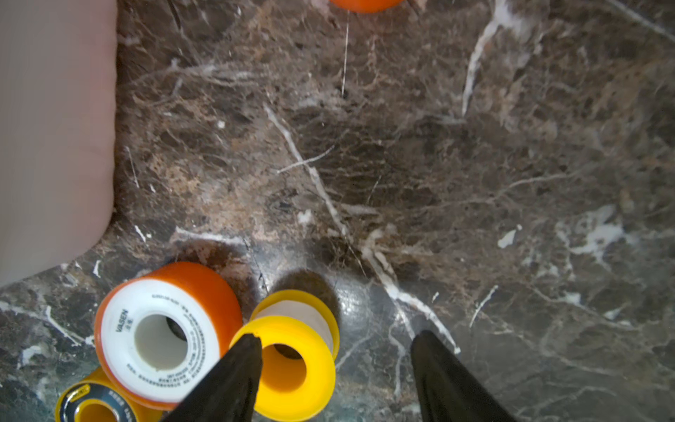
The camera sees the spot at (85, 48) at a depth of 10.8 centimeters.
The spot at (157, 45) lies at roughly 13.1 centimeters from the camera.
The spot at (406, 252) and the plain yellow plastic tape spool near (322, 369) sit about 7.2 centimeters from each other.
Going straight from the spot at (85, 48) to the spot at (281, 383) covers 18.0 centimeters.
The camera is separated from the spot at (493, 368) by 14.0 centimeters.
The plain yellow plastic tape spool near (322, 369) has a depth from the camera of 12.0 centimeters.
